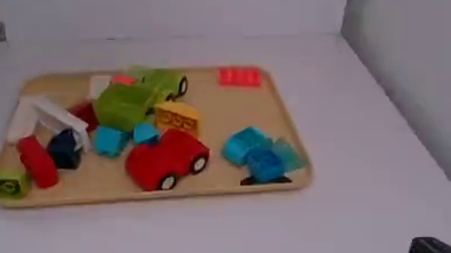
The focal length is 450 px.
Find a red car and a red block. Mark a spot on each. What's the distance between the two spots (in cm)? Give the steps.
Red car: at (156, 166), depth ≈ 50.6 cm
Red block: at (37, 161), depth ≈ 50.2 cm
Difference across the image ≈ 13.5 cm
Depth difference = 50.6 − 50.2 = 0.4 cm
Straight-line distance = √(difference across the image² + depth difference²) = √(13.5² + 0.4²) = 13.5 cm
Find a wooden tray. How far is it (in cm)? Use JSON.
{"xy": [227, 107], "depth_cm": 65.0}
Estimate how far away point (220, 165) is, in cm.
54.9
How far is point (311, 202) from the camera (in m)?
0.506
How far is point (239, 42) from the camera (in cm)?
82.5
